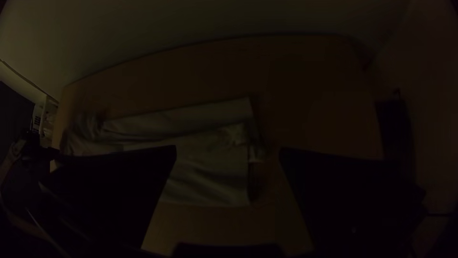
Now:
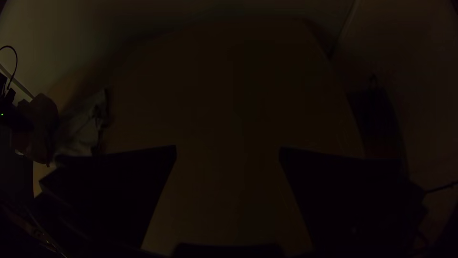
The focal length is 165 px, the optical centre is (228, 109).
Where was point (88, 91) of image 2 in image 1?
[110, 104]
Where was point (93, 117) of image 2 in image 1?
[120, 141]
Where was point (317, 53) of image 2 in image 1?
[364, 90]
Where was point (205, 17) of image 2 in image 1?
[247, 28]
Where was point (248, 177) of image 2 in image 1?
[288, 219]
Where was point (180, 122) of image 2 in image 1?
[225, 164]
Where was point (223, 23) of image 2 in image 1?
[268, 39]
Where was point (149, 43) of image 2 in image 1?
[180, 54]
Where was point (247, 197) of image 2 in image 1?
[285, 234]
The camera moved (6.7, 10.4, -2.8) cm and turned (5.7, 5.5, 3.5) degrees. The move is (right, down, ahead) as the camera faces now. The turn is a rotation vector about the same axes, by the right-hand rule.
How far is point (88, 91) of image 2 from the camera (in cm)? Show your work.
In image 1: (110, 104)
Lens distortion: too large to triangulate
Estimated depth ≈ 37.8 cm
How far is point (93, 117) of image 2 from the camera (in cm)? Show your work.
In image 1: (120, 141)
Lens distortion: too large to triangulate
Estimated depth ≈ 31.9 cm
